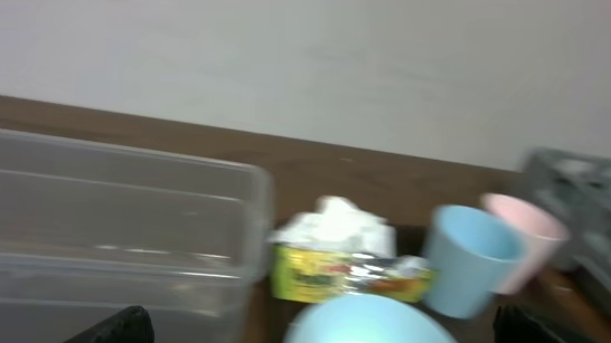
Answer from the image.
Viewing the camera frame through a mirror by mistake, on which side of the gripper would the light-blue cup located at (x=482, y=266) seem to be, right or left?
Left

Answer true or false: in the wrist camera view, the gripper is to the right of the light-blue cup located at (x=482, y=266).
False

